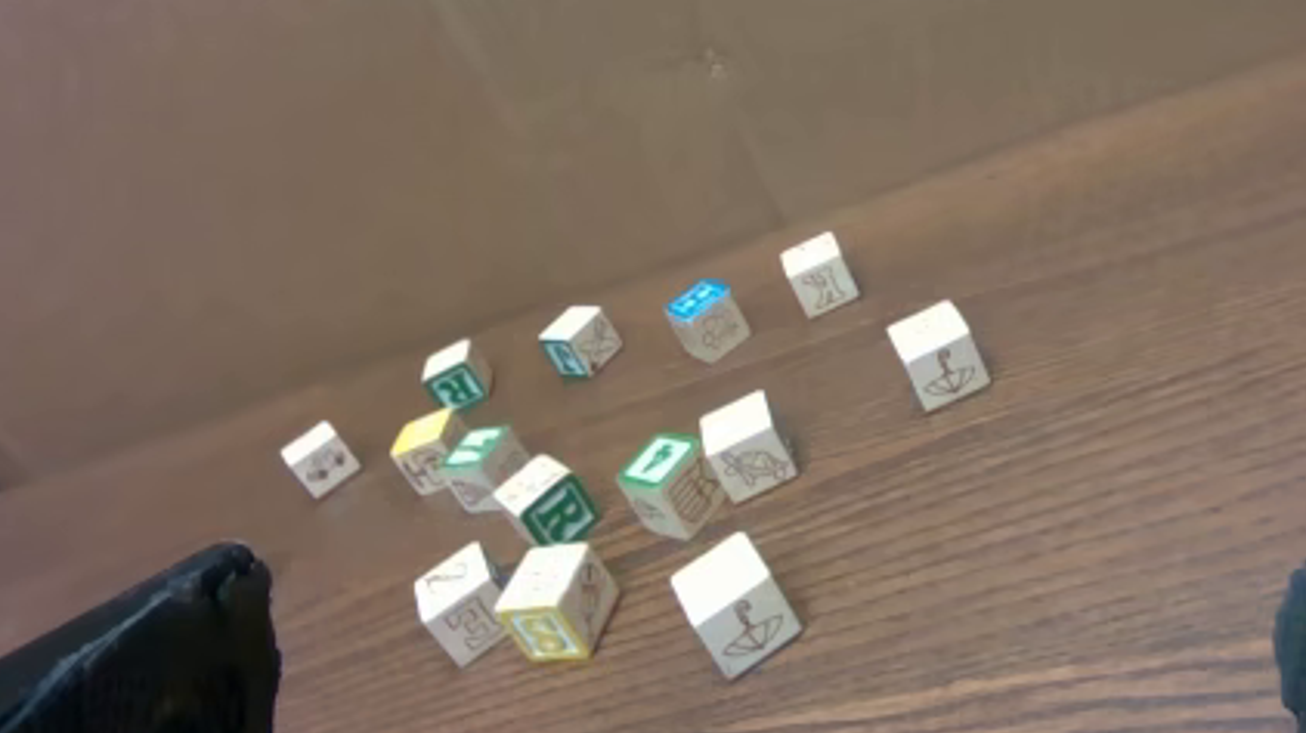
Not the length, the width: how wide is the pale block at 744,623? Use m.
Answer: That'd be about 0.029 m.
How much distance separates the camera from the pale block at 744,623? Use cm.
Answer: 33.3 cm, roughly.
